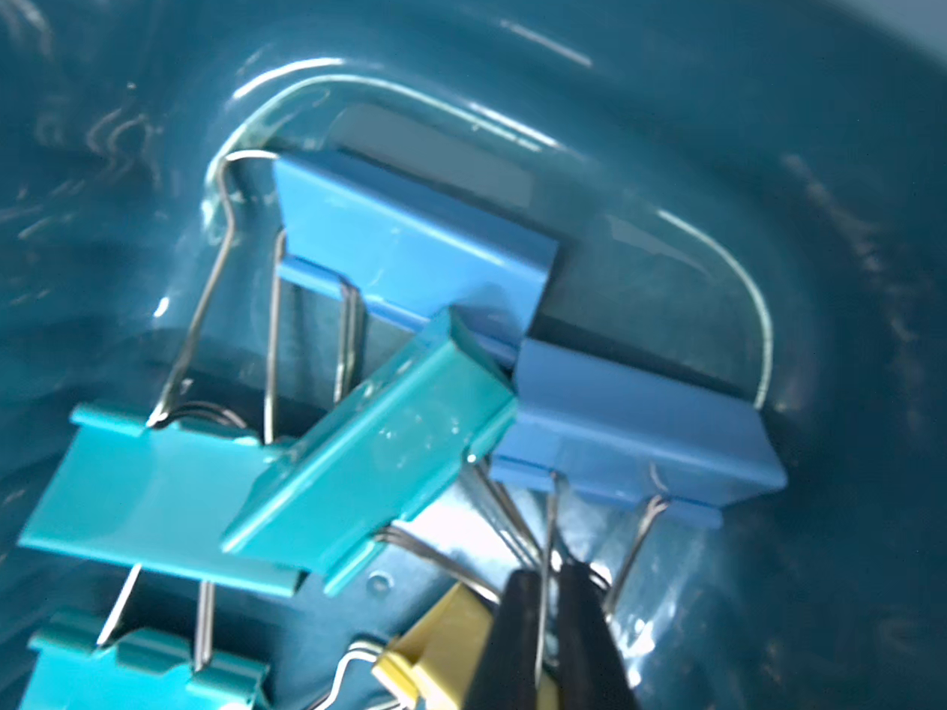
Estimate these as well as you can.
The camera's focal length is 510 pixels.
Prompt: Operator question: is the teal binder clip at (x=144, y=495) to the gripper's left in this view?
1. No
2. Yes
Response: 2. Yes

Prompt: Give the two-axis move, ignoring depth, that centers the gripper on the yellow clip at (x=424, y=667).
1. left by 0.024 m, then down by 0.016 m
2. right by 0.024 m, then down by 0.016 m
Response: 1. left by 0.024 m, then down by 0.016 m

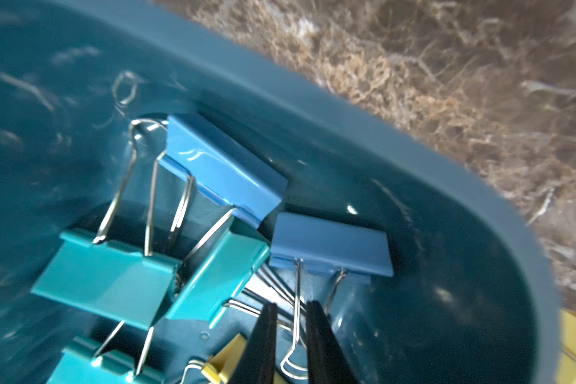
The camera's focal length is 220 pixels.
Prompt: Operator question: is the teal binder clip at (x=100, y=276) to the gripper's left in this view?
1. Yes
2. No
Response: 1. Yes

Prompt: Give the two-axis move, ignoring depth, that centers the gripper on the dark teal storage box at (x=51, y=152).
1. right by 0.086 m, then up by 0.065 m
2. left by 0.086 m, then up by 0.065 m
3. left by 0.086 m, then down by 0.065 m
4. right by 0.086 m, then down by 0.065 m
Response: 2. left by 0.086 m, then up by 0.065 m

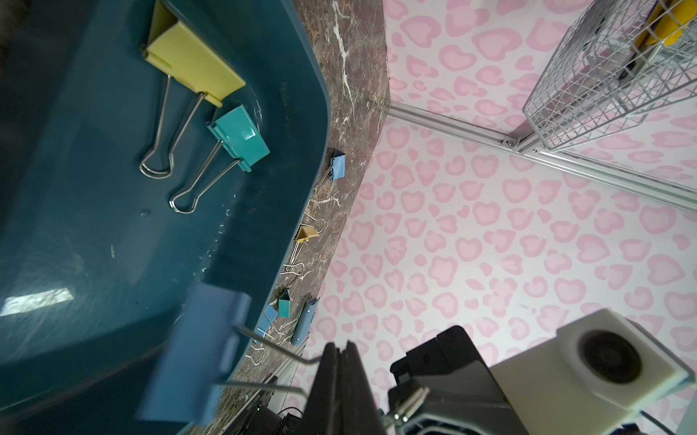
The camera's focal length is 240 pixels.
Prompt: Operator question: is the yellow binder clip at (x=175, y=50) to the gripper's left in this view?
1. Yes
2. No
Response: 1. Yes

